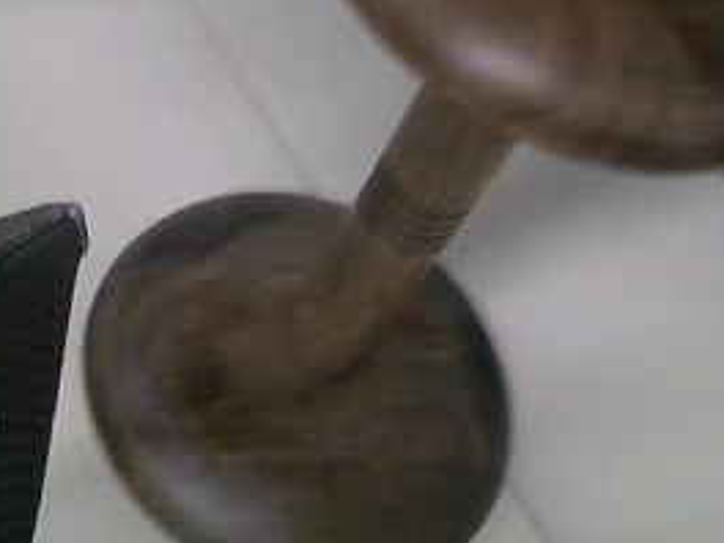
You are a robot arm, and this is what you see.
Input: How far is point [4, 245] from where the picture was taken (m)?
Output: 0.082m.
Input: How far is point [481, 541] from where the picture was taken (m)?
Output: 0.363m.
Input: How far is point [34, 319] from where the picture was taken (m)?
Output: 0.087m.
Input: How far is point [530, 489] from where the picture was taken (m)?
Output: 0.377m.
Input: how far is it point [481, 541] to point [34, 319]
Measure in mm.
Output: 294mm.
